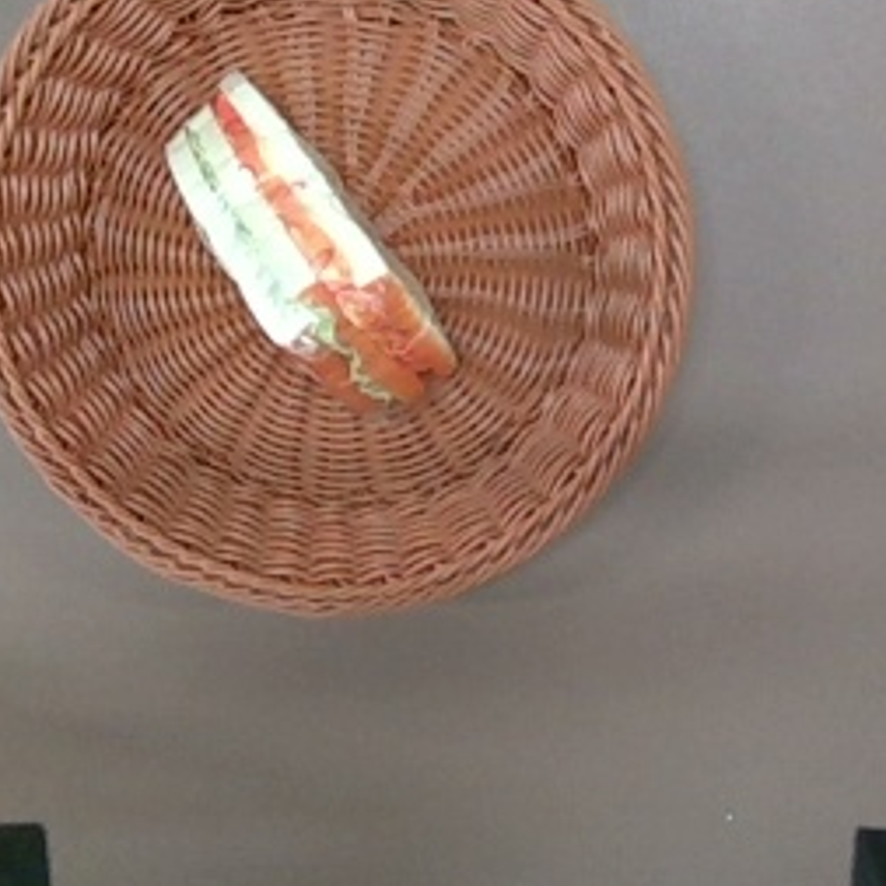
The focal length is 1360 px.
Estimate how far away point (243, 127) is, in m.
0.529
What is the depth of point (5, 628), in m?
0.631
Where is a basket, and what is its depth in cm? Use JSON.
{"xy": [103, 467], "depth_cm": 57.1}
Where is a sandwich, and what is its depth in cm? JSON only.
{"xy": [313, 243], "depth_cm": 48.2}
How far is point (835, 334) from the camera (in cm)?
60.6
